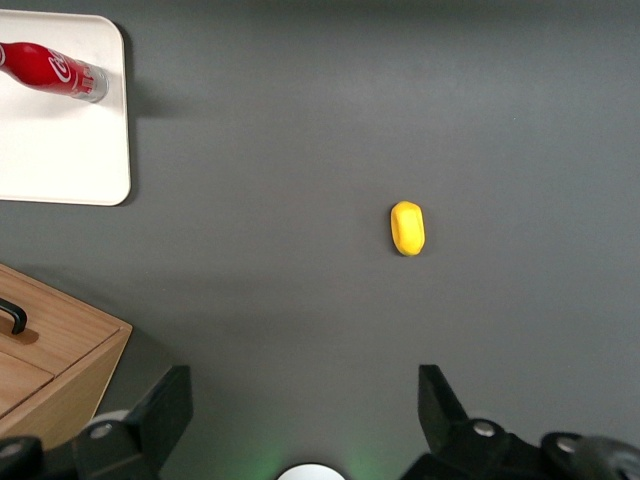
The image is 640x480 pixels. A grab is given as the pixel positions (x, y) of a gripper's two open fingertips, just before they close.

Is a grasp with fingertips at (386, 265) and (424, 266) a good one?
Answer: No

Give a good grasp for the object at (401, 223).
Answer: [[385, 230], [426, 224]]

